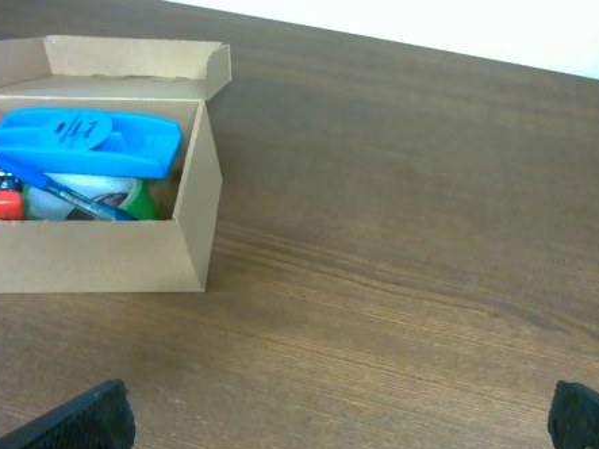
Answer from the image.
How far ahead of the fingertips is the blue case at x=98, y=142, measured along the gripper's pointing direction?

About 0.264 m.

Does the blue case appear on the left or right relative to the tool tip?

Left.

